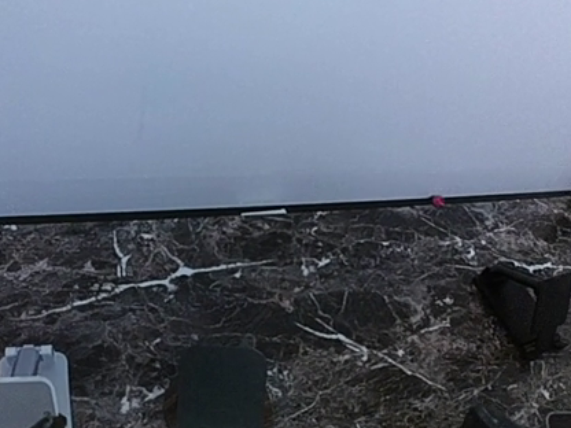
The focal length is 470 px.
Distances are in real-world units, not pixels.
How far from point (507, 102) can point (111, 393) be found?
63.3cm

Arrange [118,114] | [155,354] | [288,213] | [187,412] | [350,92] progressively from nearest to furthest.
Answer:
[187,412], [155,354], [118,114], [350,92], [288,213]

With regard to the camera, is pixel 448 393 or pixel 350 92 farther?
pixel 350 92

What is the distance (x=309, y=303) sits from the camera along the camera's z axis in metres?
0.50

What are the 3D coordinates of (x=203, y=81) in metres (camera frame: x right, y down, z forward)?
(-0.087, -0.142, 0.488)

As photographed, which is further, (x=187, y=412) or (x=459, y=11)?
(x=459, y=11)

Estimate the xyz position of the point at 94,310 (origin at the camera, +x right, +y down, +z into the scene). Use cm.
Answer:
(-19.0, 9.8, 43.7)

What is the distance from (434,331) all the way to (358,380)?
0.12 m

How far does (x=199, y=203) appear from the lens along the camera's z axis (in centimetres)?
59.9

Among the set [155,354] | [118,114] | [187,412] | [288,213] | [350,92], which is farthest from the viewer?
[288,213]

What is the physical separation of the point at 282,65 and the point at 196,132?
12.4 centimetres

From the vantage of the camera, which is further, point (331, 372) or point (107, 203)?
point (107, 203)

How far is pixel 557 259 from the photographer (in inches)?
25.09

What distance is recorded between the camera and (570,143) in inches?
29.29

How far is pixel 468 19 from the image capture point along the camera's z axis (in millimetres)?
522

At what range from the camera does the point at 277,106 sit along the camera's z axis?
53.5cm

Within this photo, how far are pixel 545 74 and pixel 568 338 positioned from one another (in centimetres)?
38.1

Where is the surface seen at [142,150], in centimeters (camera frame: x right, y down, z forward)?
(-16.5, -7.3, 52.3)

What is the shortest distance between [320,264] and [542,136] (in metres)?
0.46

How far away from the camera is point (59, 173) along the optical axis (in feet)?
1.67

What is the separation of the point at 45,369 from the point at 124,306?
10.8 centimetres

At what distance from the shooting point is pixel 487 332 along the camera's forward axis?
19.99 inches

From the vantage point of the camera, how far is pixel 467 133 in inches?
25.64
